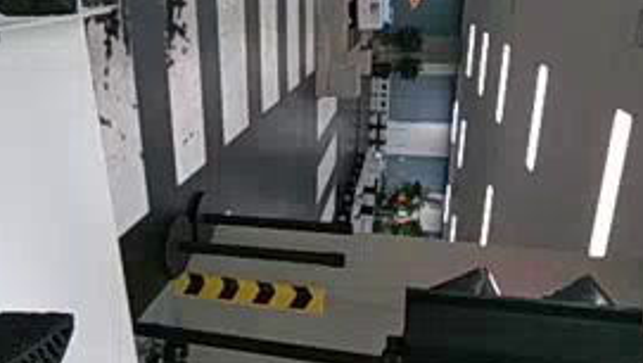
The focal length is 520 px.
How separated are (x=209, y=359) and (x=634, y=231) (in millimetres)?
2939

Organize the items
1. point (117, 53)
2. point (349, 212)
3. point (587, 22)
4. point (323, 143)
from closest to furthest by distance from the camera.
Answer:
point (117, 53) → point (587, 22) → point (323, 143) → point (349, 212)

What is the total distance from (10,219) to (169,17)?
2.151 meters

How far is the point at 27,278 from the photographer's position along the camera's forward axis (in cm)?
51.6

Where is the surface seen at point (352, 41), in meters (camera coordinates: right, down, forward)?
(0.537, -2.568, 9.443)

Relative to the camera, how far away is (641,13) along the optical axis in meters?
3.737

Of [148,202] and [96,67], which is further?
[148,202]

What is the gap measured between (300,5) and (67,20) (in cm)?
509.5

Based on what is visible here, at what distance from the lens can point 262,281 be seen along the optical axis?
8.648 ft

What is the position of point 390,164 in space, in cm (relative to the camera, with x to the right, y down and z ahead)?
(199.0, -50.5, 1562.9)

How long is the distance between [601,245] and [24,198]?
449.8 centimetres

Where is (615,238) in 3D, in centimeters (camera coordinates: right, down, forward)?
(214.1, 41.5, 401.4)

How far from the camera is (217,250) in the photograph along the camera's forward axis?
101.33 inches

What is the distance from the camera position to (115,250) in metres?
0.685

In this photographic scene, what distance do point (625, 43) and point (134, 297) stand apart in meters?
3.877

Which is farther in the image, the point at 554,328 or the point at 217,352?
the point at 217,352

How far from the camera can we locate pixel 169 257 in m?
2.550

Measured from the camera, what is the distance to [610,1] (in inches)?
170.34

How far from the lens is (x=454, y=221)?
1272.1cm

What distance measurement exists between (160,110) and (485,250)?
1983mm

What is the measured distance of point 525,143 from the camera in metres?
6.942

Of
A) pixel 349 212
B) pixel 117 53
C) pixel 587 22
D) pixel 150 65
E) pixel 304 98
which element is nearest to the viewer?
pixel 117 53

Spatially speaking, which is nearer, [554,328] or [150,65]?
[554,328]
